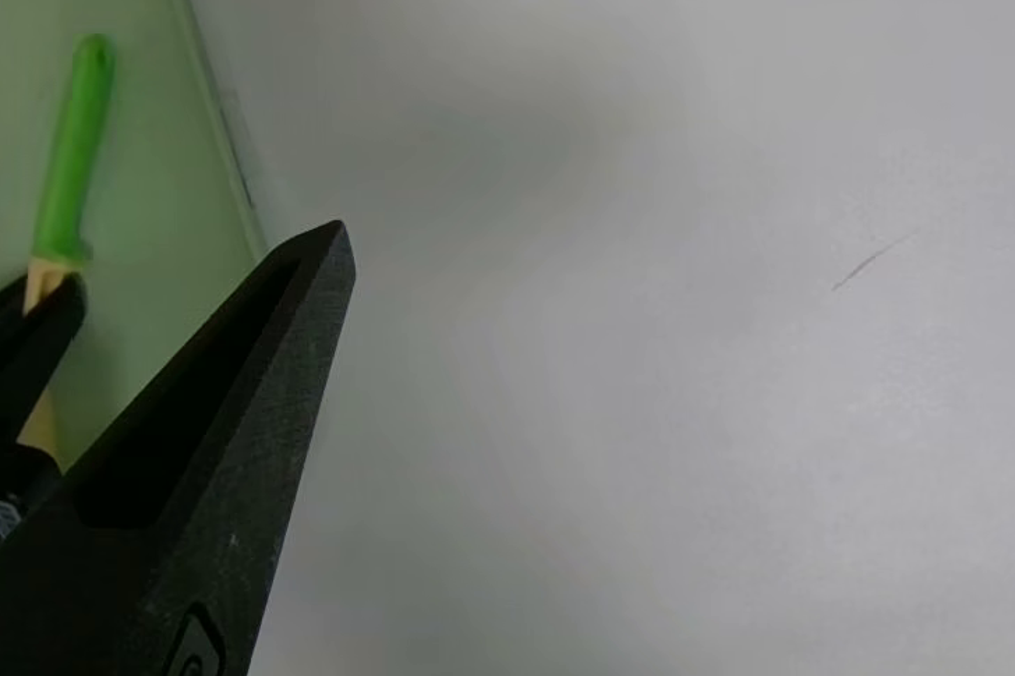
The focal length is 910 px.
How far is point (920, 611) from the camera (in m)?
0.33
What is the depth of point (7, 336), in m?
0.30
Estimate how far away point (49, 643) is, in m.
0.06
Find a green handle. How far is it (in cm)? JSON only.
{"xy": [89, 75], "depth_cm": 31.3}
